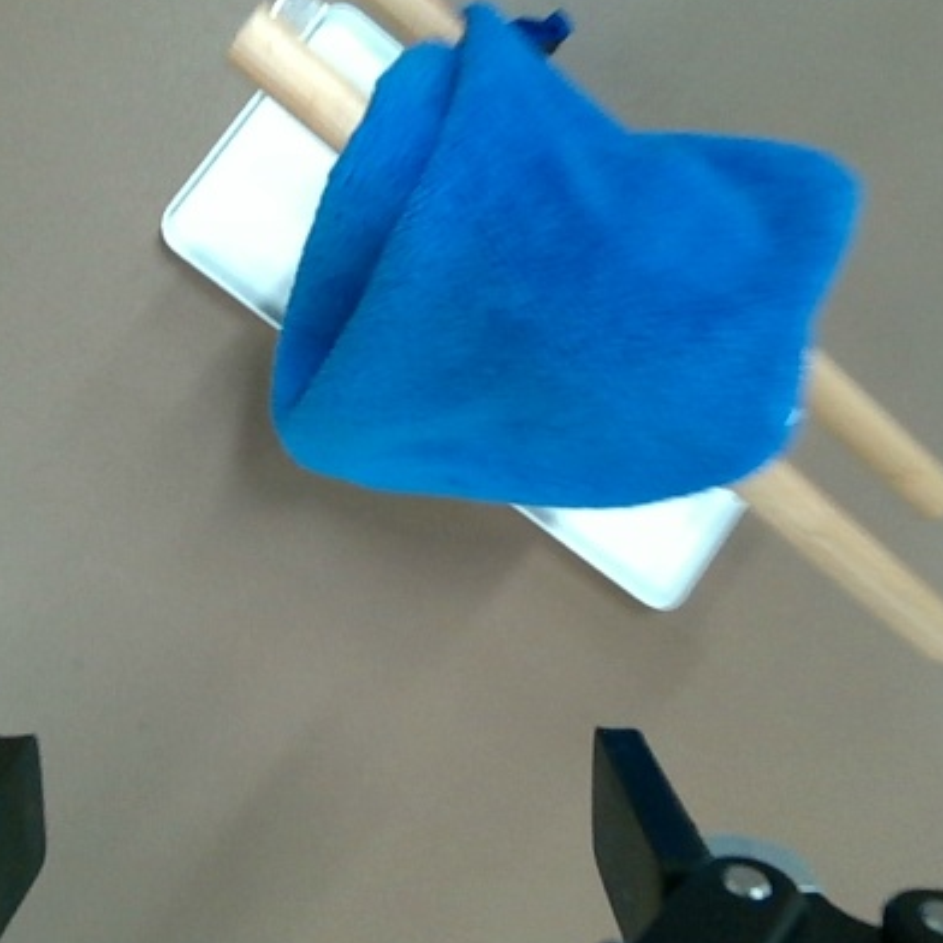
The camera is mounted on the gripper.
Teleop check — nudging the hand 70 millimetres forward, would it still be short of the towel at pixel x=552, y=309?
no
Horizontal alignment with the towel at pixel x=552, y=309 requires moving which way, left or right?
right
